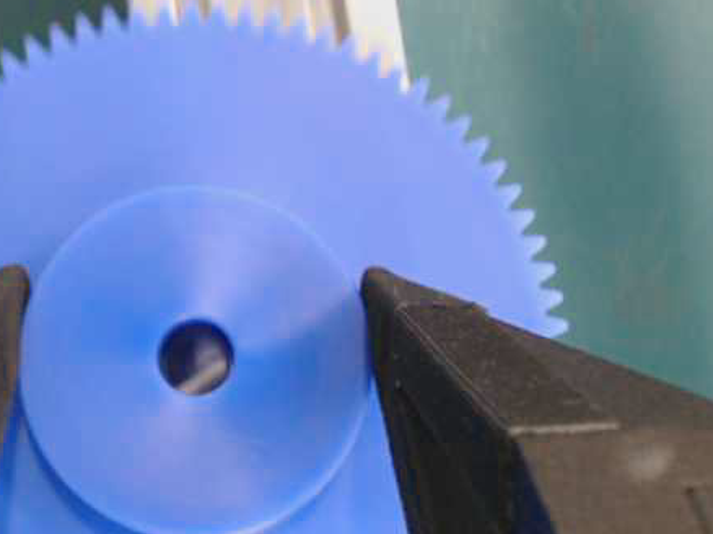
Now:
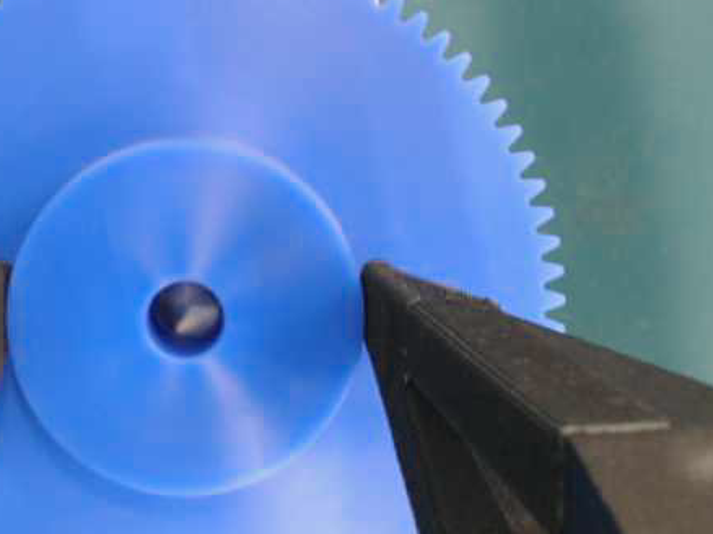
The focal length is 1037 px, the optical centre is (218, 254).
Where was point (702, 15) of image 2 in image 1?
out of view
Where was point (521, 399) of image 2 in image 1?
on the gripper
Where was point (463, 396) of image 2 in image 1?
on the gripper
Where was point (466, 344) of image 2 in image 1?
on the gripper
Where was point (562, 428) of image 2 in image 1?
on the gripper
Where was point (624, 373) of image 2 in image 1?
on the gripper
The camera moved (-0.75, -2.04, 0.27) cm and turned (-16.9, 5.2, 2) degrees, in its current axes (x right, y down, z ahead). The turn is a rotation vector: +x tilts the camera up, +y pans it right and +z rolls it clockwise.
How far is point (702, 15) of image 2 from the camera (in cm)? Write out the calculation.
Same point in image 1: out of view, so can't triangulate
Estimated depth ≈ 24.6 cm
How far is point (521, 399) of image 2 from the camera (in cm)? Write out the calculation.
Same point in image 1: it moves with the camera, so can't triangulate
Estimated depth ≈ 9.9 cm
